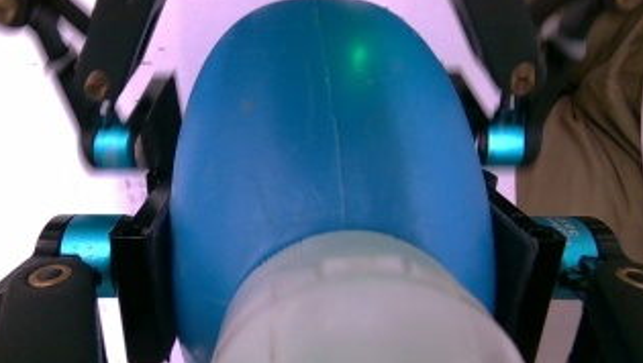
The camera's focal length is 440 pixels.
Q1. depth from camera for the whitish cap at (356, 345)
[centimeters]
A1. 5.3 cm

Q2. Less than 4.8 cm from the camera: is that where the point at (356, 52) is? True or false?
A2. false

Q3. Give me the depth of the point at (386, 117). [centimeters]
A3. 8.2 cm

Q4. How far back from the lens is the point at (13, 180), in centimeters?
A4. 28.8 cm

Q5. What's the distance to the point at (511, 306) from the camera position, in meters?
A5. 0.087 m

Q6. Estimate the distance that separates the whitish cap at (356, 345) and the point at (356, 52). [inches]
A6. 2.2 in

